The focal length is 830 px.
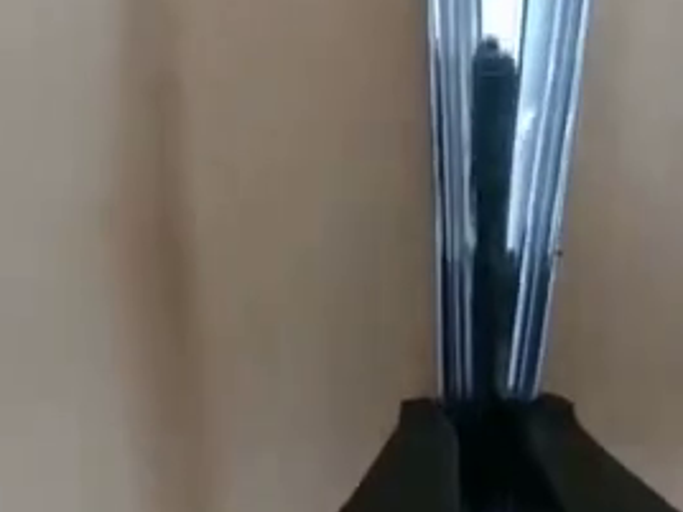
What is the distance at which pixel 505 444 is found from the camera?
9.0 cm

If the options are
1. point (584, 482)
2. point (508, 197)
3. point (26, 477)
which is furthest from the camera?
point (26, 477)

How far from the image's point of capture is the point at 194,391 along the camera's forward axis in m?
0.114

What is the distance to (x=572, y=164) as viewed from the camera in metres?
0.101

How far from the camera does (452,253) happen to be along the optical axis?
10.3 centimetres

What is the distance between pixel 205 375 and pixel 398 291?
0.029 meters

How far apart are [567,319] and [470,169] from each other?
2.3 centimetres

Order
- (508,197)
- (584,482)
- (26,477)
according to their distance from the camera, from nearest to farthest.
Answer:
1. (584,482)
2. (508,197)
3. (26,477)

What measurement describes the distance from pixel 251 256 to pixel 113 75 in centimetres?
2.9

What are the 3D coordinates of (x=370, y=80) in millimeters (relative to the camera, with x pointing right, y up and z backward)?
(4, 22, -103)

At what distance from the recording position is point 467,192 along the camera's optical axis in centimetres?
10.1

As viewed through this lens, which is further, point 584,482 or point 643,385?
point 643,385

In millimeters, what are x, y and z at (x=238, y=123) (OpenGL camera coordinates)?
(-13, 17, -107)

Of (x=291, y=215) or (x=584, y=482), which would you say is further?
(x=291, y=215)

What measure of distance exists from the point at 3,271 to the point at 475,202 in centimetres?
6.5

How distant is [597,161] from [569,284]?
0.016 metres

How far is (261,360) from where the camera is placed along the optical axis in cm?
11.2

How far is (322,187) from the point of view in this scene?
0.107m

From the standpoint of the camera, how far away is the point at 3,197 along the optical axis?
0.376ft

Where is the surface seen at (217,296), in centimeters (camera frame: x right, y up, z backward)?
(-1.6, -0.6, -11.2)

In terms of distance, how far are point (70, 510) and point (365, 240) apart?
5.9cm

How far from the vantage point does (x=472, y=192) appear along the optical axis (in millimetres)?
101
